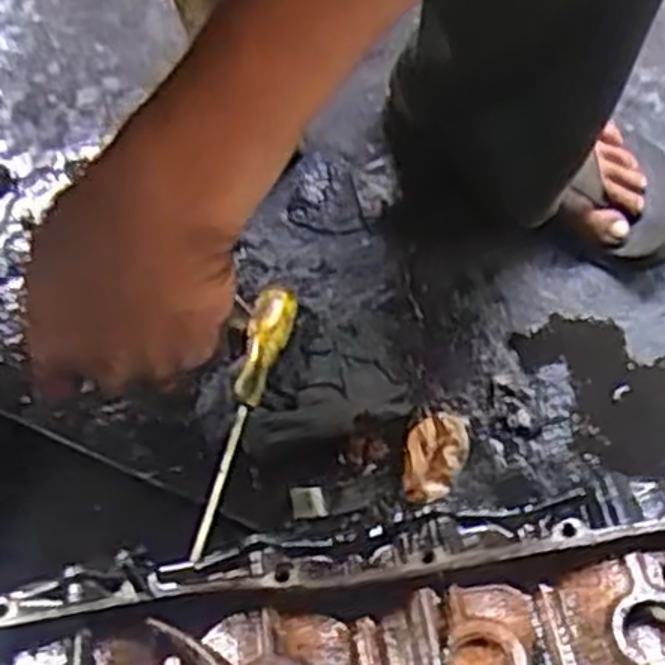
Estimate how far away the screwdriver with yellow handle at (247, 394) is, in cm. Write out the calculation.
Opposite edges: (282, 286), (190, 562)
True span: about 22.6 cm
Span in the image = sqrt((282 - 190)^2 + (562 - 286)^2) = 291 px
Focal length: about 950 px
Distance from the camera = focal length * true span / span in the image = 950 * 22.6 / 291 = 73.8 cm
